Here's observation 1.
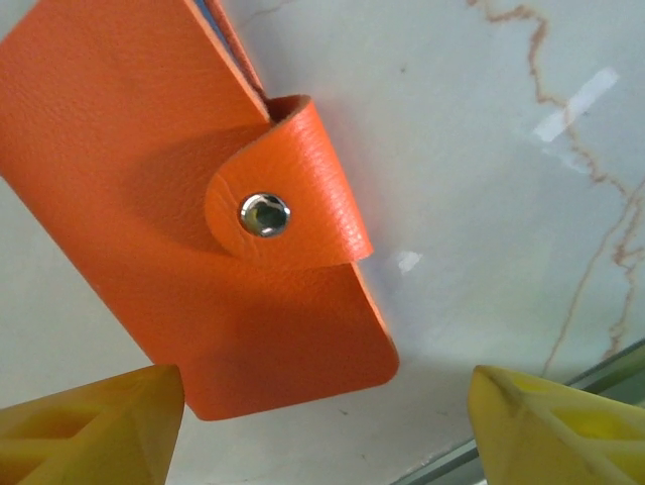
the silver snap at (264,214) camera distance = 79 mm
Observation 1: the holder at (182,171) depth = 84 mm
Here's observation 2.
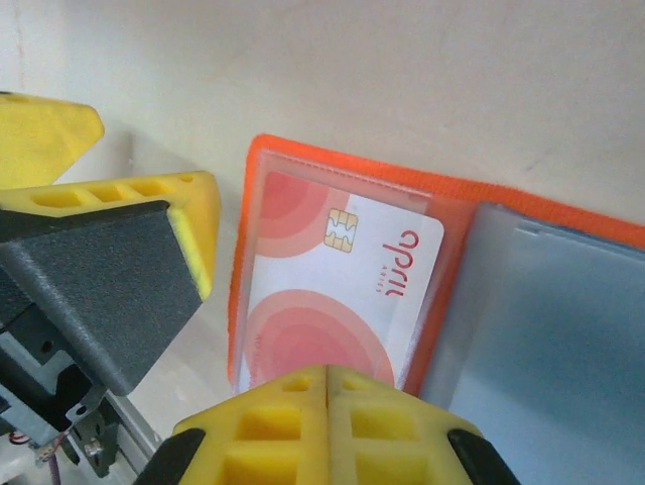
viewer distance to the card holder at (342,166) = 126 mm
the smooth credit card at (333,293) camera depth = 127 mm
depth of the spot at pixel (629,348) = 87 mm
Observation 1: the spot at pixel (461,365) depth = 110 mm
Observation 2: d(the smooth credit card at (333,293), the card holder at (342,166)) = 40 mm
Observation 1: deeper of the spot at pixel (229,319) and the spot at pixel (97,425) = The spot at pixel (229,319)
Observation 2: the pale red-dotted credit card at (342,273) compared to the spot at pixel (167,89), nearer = The pale red-dotted credit card at (342,273)
